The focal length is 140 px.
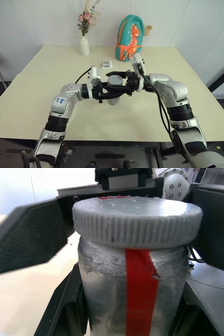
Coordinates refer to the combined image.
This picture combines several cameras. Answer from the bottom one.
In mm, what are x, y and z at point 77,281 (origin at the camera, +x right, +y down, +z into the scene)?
(-16, 14, 66)

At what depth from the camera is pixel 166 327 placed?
6.2 cm

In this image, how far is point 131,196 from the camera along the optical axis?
8.4 centimetres

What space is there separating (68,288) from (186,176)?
0.209 metres

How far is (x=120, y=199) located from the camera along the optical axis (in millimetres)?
70

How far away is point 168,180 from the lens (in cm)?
18.3

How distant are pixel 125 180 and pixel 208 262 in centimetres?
6.2

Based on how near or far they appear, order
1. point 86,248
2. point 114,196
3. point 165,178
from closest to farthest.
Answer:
point 86,248, point 114,196, point 165,178

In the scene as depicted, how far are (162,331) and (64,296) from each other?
0.154 feet

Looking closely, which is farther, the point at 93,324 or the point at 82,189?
the point at 82,189

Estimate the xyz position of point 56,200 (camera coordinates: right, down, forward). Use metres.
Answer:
(-0.031, -0.029, 0.077)

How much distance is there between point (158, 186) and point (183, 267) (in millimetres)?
52

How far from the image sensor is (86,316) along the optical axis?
6.8 cm

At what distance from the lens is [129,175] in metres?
0.078

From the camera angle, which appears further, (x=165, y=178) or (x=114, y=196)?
(x=165, y=178)

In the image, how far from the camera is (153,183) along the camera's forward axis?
0.265 ft

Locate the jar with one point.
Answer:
(134, 290)

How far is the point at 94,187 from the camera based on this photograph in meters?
0.088
